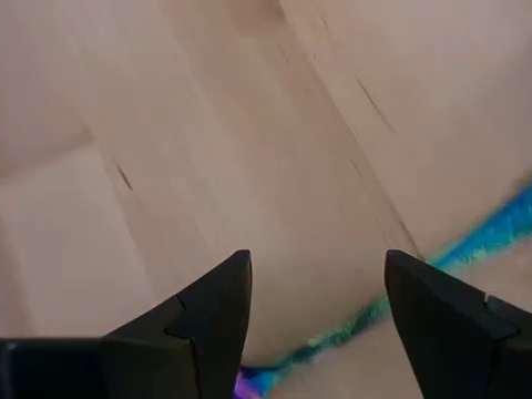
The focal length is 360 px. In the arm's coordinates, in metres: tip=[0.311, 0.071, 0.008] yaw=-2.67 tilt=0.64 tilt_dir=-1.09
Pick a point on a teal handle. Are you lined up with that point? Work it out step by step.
Teal handle: at (514, 216)
Going straight down, the gripper lands at: (319, 270)
Offset right in the picture ~ 0.078 m
Offset up in the picture ~ 0.022 m
Picture right, in the arm's axes = (cos(yaw), sin(yaw)) = (cos(-2.67), sin(-2.67)) = (-0.891, -0.454)
Picture up, in the arm's axes = (-sin(yaw), cos(yaw)) = (0.454, -0.891)
Move = offset right * picture right + offset up * picture up = 0.078 * (-0.891, -0.454) + 0.022 * (0.454, -0.891) = (-0.060, -0.055) m
New position = tip + move = (0.311, 0.071) + (-0.060, -0.055) = (0.251, 0.016) m
Distance to move = sqrt((-0.060)**2 + (-0.055)**2) = 0.081 m
Lined up (within 0.02 m)? 0.081 >= 0.02, so no
